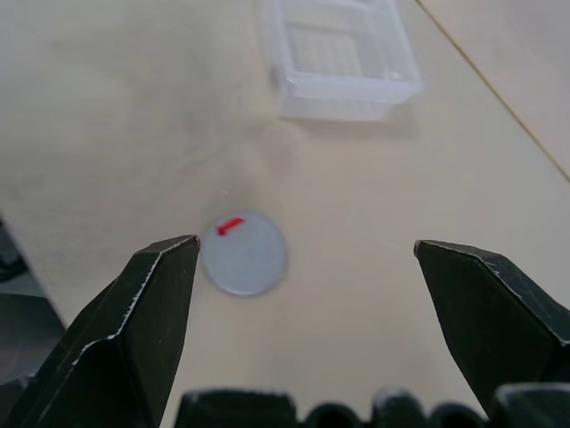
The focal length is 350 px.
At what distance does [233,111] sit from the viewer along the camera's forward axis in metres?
0.242

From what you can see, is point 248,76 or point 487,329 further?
point 248,76

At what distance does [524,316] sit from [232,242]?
163mm

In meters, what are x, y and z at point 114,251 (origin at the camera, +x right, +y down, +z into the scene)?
(-0.090, 0.020, 0.189)

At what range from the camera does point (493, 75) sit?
0.349 meters

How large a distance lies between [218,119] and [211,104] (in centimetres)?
1.2

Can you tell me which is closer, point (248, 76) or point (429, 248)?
point (429, 248)

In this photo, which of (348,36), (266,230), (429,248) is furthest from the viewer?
(348,36)

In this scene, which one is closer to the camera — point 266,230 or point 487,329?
point 487,329

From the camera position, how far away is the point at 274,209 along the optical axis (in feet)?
0.735

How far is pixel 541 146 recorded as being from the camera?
0.331 metres

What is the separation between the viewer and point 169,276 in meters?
0.077

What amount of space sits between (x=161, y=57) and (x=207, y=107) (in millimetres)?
49

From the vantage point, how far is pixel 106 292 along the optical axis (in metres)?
0.067

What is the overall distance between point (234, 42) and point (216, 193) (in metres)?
0.126

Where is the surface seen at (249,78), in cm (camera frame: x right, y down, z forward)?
(-2.3, -9.9, 25.6)

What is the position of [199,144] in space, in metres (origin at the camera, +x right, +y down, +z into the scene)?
(-0.052, -0.045, 0.226)

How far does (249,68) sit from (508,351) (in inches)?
9.63

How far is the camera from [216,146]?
22.9cm

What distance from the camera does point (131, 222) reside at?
0.646 feet

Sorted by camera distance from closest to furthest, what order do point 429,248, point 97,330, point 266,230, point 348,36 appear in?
point 97,330 < point 429,248 < point 266,230 < point 348,36

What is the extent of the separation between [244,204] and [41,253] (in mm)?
111

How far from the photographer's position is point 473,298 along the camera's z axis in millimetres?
76
